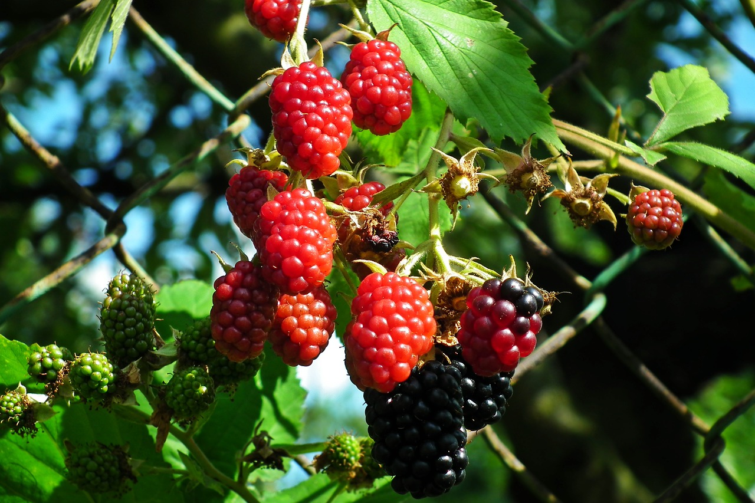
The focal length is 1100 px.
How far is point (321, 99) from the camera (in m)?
0.210
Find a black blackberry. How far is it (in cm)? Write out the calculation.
Location: (420, 430)
Opposite edges: (420, 497), (422, 367)
Apparent span = sqrt((422 - 420)**2 + (497 - 367)**2) = 130 px
Real span ~ 2.5 cm
Distance from the camera = focal length * real span / apparent span = 1100 * 2.5 / 130 = 21.2 cm
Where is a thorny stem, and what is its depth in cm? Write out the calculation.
Location: (438, 198)
Opposite edges: (435, 268), (447, 109)
Apparent span = sqrt((447 - 435)**2 + (268 - 109)**2) = 159 px
Real span ~ 3.3 cm
Distance from the camera = focal length * real span / apparent span = 1100 * 3.3 / 159 = 22.8 cm
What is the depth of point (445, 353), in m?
0.219
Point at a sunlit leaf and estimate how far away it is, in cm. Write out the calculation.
Location: (685, 100)
Opposite edges: (646, 142), (715, 82)
Apparent span = sqrt((715 - 646)**2 + (142 - 82)**2) = 91 px
Real span ~ 2.4 cm
Distance from the camera = focal length * real span / apparent span = 1100 * 2.4 / 91 = 29.0 cm
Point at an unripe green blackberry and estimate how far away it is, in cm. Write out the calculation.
Location: (127, 319)
Opposite edges: (125, 365), (128, 275)
Apparent span = sqrt((128 - 125)**2 + (365 - 275)**2) = 90 px
Real span ~ 1.8 cm
Distance from the camera = focal length * real span / apparent span = 1100 * 1.8 / 90 = 22.0 cm
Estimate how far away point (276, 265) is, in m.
0.204
